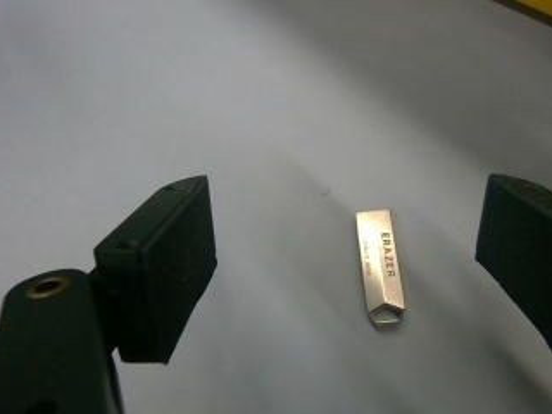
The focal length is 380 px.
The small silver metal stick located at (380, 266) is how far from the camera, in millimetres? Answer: The small silver metal stick located at (380, 266) appears at a camera distance of 122 mm.
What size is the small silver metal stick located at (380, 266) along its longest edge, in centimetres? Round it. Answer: The estimate for the length of the small silver metal stick located at (380, 266) is 4 cm.
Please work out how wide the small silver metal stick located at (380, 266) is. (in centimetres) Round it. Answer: A grasp on the small silver metal stick located at (380, 266) requires a jaw opening of about 1 cm.
